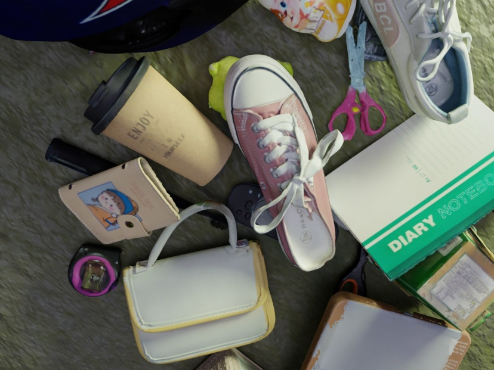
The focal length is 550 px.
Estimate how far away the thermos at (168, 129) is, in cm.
56.5
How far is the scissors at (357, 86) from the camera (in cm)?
60.5
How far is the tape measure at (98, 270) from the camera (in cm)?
62.0
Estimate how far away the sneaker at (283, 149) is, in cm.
56.5
